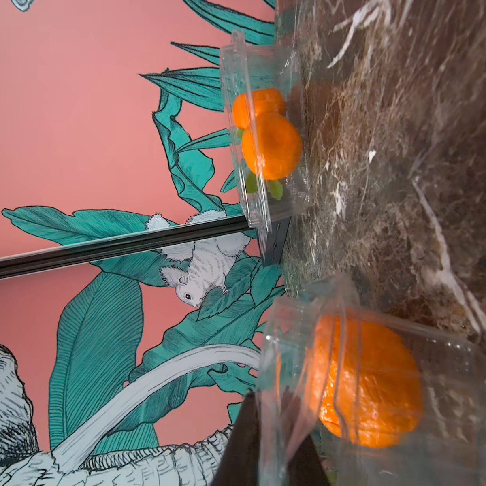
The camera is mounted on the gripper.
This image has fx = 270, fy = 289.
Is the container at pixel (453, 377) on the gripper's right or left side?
right
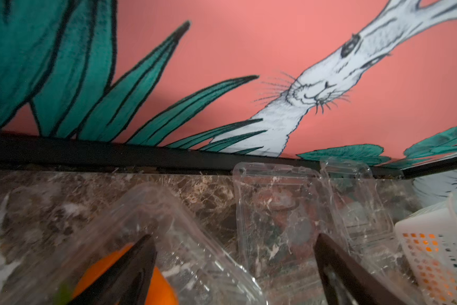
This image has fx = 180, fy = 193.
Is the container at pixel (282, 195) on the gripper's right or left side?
right
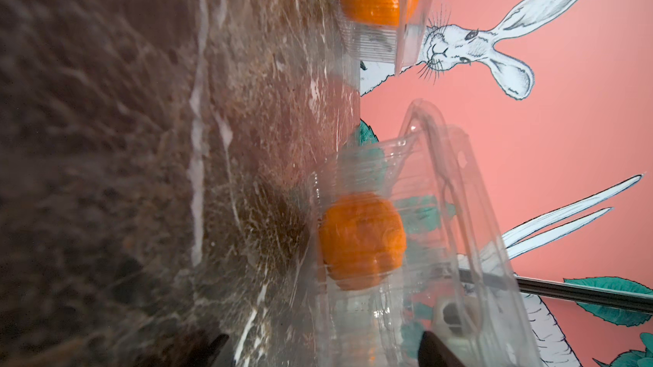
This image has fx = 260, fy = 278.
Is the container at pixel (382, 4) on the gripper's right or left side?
right
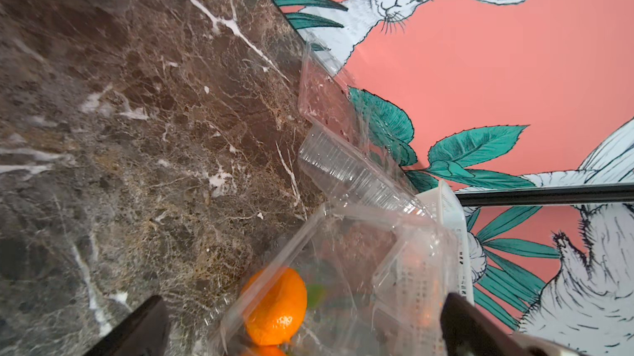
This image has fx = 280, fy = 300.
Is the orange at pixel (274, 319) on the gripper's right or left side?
left
